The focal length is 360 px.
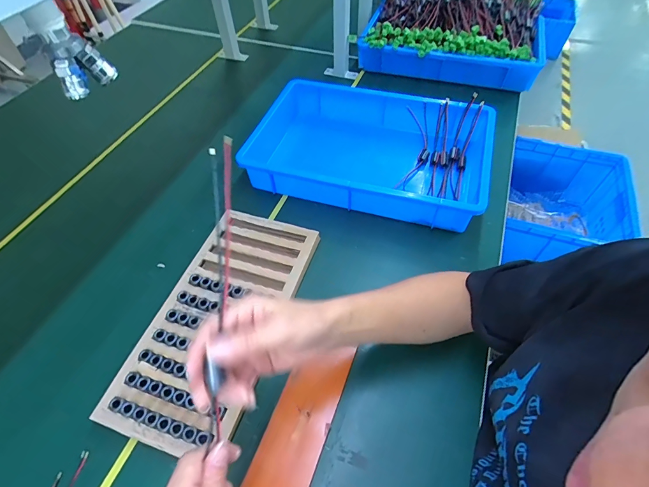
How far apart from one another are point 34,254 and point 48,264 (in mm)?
34

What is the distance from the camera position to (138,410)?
0.436m

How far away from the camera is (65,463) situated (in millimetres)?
428

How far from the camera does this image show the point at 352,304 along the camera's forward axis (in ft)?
1.253

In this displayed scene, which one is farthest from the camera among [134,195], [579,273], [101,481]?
[134,195]

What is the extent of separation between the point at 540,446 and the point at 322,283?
0.358 m

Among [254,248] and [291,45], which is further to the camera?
[291,45]

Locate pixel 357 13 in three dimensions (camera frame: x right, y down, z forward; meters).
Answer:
(0.072, -0.505, 0.789)

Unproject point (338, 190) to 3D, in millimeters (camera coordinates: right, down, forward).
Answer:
(24, -89, 606)

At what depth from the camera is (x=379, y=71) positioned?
0.863m

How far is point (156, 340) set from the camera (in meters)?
0.489

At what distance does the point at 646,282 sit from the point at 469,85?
2.398ft

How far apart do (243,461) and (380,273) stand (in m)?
0.334

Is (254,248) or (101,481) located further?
(254,248)

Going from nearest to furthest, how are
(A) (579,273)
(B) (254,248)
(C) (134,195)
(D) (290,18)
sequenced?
(A) (579,273)
(B) (254,248)
(C) (134,195)
(D) (290,18)

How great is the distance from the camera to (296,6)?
2.793 feet

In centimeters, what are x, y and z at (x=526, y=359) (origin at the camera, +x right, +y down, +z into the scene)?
(19.1, 11.0, 34.0)

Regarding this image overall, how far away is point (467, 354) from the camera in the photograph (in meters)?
0.465

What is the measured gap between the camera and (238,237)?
597 mm

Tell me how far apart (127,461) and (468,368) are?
0.430 meters

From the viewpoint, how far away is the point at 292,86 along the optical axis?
74.1cm

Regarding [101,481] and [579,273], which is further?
[101,481]

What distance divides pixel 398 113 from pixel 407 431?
57.2 centimetres
